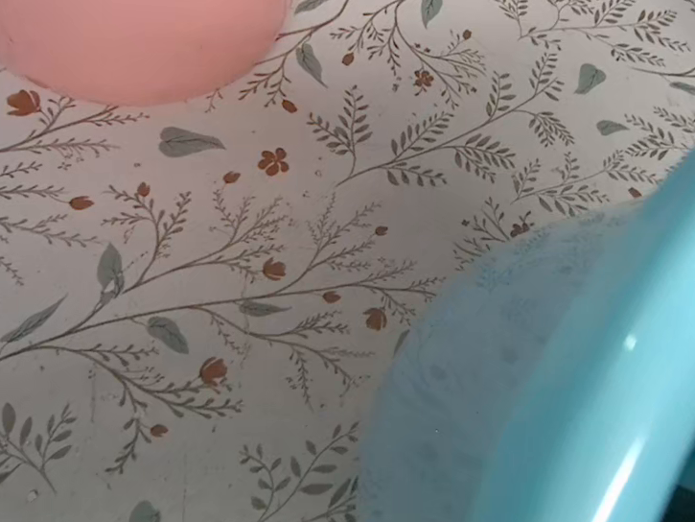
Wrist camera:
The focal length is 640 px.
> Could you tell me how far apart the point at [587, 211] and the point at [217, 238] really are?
It comes to 8.1 inches.
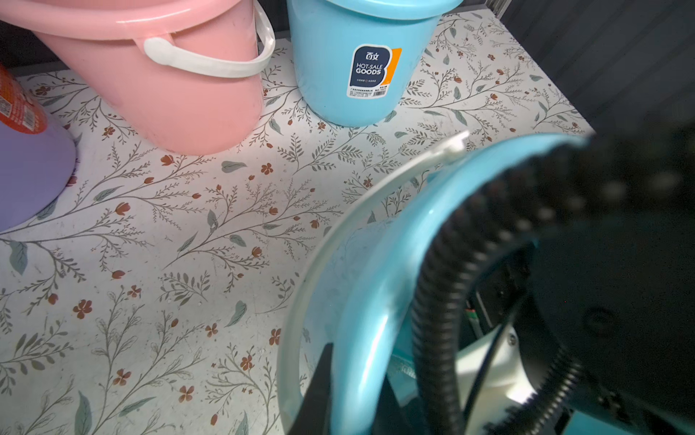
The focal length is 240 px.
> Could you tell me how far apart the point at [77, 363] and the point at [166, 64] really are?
It comes to 10.7 inches.
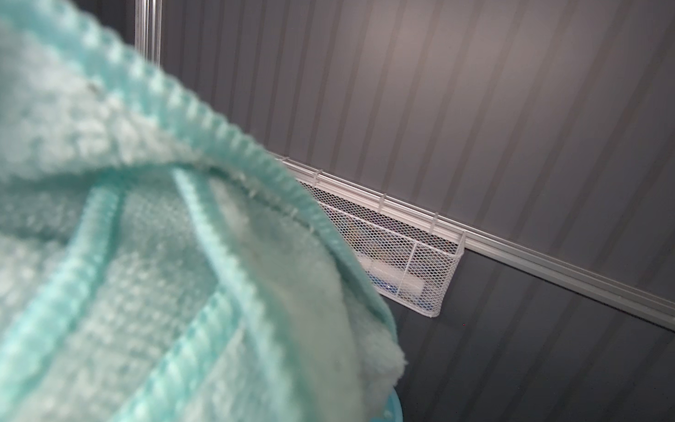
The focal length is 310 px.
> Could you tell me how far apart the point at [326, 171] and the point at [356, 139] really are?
It comes to 3.6 inches.
